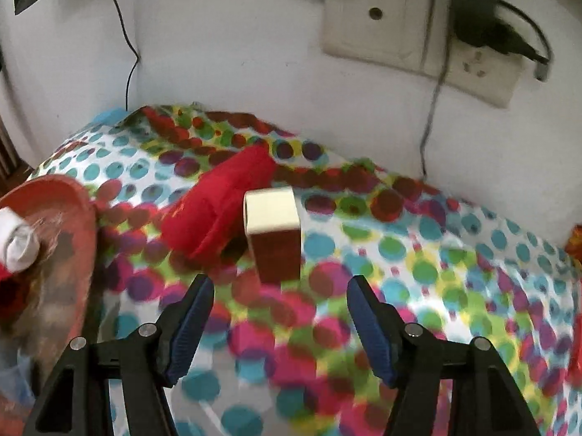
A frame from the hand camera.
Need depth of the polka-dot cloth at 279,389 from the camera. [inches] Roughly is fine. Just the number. 5
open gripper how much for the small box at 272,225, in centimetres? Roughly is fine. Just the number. 3
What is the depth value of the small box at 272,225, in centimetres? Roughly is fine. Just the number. 13
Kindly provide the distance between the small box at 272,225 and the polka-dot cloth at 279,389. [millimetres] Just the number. 97
